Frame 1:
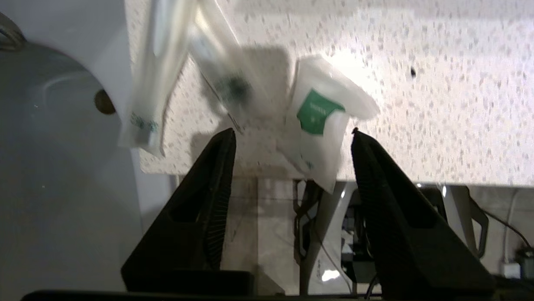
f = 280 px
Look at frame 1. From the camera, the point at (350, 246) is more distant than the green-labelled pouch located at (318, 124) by 78.0 cm.
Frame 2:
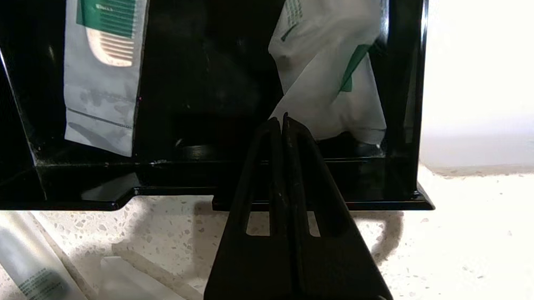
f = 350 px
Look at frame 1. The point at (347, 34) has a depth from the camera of 20.9 cm.
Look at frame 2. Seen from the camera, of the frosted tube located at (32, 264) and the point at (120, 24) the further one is the frosted tube located at (32, 264).
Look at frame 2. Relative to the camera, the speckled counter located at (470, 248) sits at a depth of 18.6 cm.
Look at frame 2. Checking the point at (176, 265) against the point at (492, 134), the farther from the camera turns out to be the point at (176, 265).
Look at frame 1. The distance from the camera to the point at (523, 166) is 21.6 cm.
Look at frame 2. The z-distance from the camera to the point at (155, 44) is 16.3 cm.
